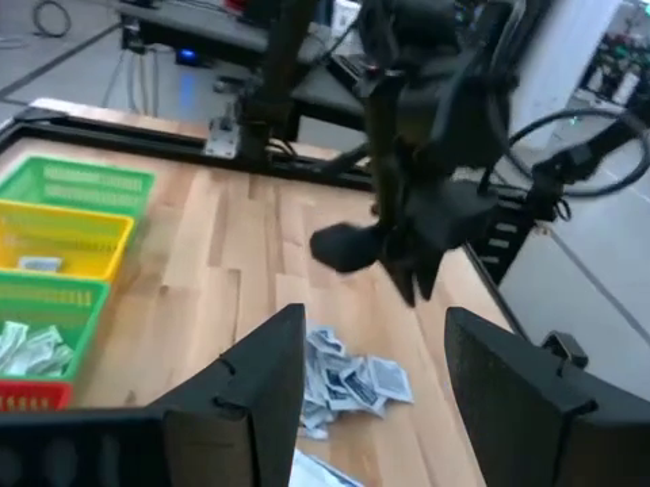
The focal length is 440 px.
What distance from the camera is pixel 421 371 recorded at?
0.481 meters

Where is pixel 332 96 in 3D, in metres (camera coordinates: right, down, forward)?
(0.018, -0.339, 1.016)

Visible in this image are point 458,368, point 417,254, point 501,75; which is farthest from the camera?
point 417,254

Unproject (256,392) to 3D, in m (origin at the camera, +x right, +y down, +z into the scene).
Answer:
(-0.010, 0.022, 0.064)

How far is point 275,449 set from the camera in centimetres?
7.6

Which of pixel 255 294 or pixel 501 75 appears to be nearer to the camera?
pixel 501 75

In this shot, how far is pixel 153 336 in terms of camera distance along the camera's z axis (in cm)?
43.2

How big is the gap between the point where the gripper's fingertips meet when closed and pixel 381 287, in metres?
0.473

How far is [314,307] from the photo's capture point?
51.8 centimetres

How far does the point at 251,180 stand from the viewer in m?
0.725

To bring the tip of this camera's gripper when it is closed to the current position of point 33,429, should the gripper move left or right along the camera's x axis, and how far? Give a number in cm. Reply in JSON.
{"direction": "left", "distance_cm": 3.8}

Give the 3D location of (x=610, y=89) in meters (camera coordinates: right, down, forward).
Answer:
(2.645, -1.427, 3.963)

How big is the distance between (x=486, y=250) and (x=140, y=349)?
25.32 inches

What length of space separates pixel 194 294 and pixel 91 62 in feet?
9.920

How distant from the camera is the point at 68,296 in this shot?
0.392 meters

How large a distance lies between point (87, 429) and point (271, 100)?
2.300 feet

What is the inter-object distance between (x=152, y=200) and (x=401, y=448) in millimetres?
458

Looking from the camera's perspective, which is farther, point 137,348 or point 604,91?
point 604,91

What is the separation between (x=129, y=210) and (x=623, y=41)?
469.2 cm

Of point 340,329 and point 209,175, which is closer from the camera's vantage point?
point 340,329

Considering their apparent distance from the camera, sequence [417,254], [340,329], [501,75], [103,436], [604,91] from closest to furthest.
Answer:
[103,436]
[501,75]
[417,254]
[340,329]
[604,91]

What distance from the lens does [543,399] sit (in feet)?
0.207

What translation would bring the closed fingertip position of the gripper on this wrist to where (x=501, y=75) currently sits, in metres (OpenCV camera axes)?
(0.096, -0.125, 0.160)

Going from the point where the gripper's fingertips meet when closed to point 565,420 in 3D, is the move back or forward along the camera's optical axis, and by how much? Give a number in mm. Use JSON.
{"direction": "back", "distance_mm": 51}

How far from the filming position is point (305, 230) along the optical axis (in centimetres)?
64.1

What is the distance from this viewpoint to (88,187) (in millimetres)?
571

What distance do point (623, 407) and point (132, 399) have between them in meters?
0.390
